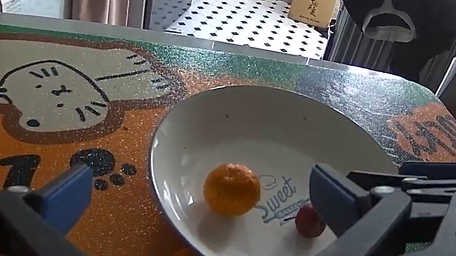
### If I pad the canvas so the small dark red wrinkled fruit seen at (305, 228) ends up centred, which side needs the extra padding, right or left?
right

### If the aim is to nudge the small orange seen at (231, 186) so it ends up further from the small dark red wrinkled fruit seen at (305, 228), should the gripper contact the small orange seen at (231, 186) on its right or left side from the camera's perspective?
right

